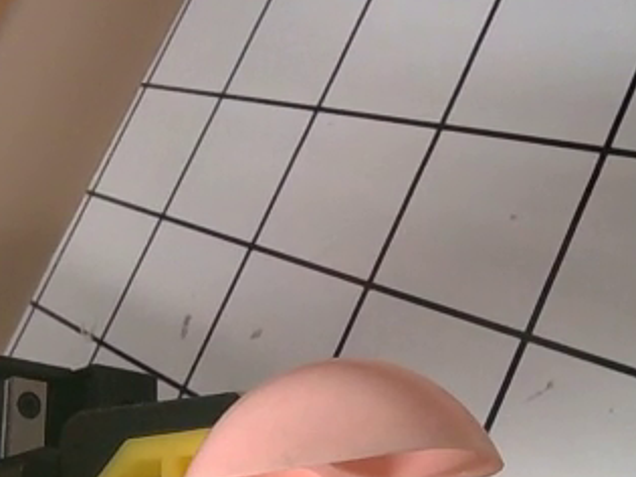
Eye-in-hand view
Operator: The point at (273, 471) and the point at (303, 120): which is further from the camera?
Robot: Between the point at (273, 471) and the point at (303, 120), the greater distance from the camera belongs to the point at (303, 120).
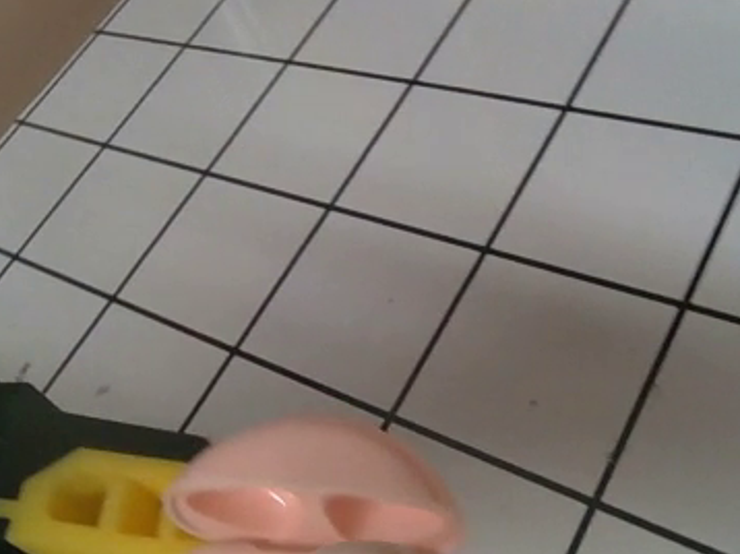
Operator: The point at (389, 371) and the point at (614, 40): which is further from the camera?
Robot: Between the point at (389, 371) and the point at (614, 40), the greater distance from the camera belongs to the point at (614, 40).
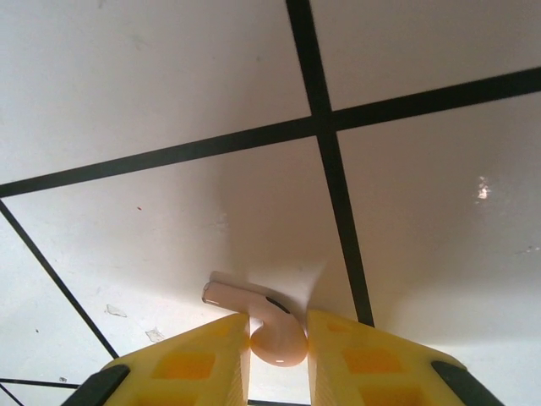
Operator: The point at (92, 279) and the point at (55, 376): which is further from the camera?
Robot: Between the point at (92, 279) and the point at (55, 376), the greater distance from the camera belongs to the point at (55, 376).
